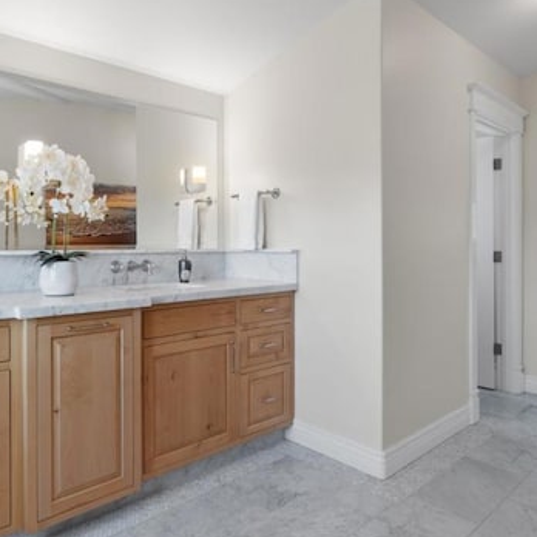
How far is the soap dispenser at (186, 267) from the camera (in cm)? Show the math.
Edge pixels: (185, 251), (185, 283)
Physical span: about 19.4 cm
Span in the image = 283 - 251 = 32 px
Focal length: about 480 px
Depth = focal length * physical span / span in the image = 480 * 19.4 / 32 = 291.0 cm
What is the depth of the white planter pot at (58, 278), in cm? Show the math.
Edge pixels: (38, 278), (77, 278)
Physical span: about 17.0 cm
Span in the image = 77 - 38 = 39 px
Depth = focal length * physical span / span in the image = 480 * 17.0 / 39 = 209.2 cm
